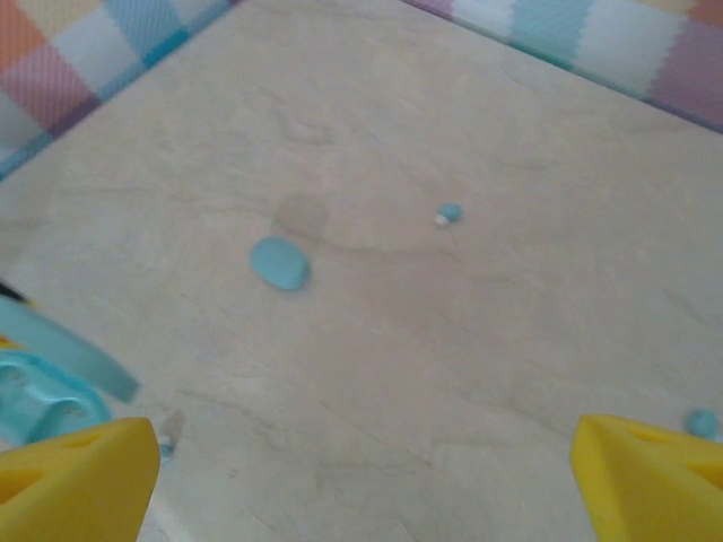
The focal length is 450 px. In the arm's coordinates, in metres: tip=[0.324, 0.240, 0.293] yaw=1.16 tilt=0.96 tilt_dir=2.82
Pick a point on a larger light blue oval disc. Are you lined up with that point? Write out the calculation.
Larger light blue oval disc: pixel (279, 263)
Spot straight below the gripper: (410, 492)
Offset right in the image ≈ -0.110 m
Offset up in the image ≈ 0.195 m
Image right, in the arm's axes = (cos(yaw), sin(yaw)) = (cos(1.16), sin(1.16)) = (0.399, 0.917)
Image up, in the arm's axes = (-sin(yaw), cos(yaw)) = (-0.917, 0.399)
Move = offset right × image right + offset up × image up = -0.110 × (0.399, 0.917) + 0.195 × (-0.917, 0.399) = (-0.223, -0.023) m
Target = tip + move = (0.324, 0.240) + (-0.223, -0.023) = (0.101, 0.217) m
Distance to move = √((-0.223)² + (-0.023)²) = 0.224 m
Lined up (within 0.02 m)? 0.224 ≥ 0.02, so no
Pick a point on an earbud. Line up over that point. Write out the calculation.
Earbud: pixel (450, 212)
Spot straight below the gripper: (410, 492)
Offset right in the image ≈ 0.054 m
Offset up in the image ≈ 0.243 m
Image right, in the arm's axes = (cos(yaw), sin(yaw)) = (cos(1.16), sin(1.16)) = (0.399, 0.917)
Image up, in the arm's axes = (-sin(yaw), cos(yaw)) = (-0.917, 0.399)
Move = offset right × image right + offset up × image up = 0.054 × (0.399, 0.917) + 0.243 × (-0.917, 0.399) = (-0.201, 0.146) m
Target = tip + move = (0.324, 0.240) + (-0.201, 0.146) = (0.123, 0.386) m
Distance to move = √((-0.201)² + 0.146²) = 0.248 m
Lined up to begin with (within 0.02 m)? 0.248 ≥ 0.02, so no
